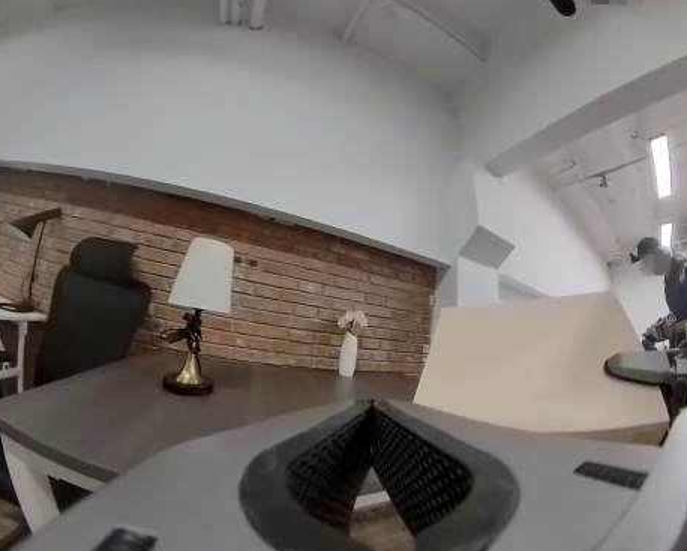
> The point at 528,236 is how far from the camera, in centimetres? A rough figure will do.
172 cm
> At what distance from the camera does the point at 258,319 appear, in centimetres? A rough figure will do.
102 cm
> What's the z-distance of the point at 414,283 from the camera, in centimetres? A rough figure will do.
135 cm
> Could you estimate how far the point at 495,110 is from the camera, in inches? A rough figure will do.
48 in
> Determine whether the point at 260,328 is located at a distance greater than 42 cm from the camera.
yes
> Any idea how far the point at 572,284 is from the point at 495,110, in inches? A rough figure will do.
93 in
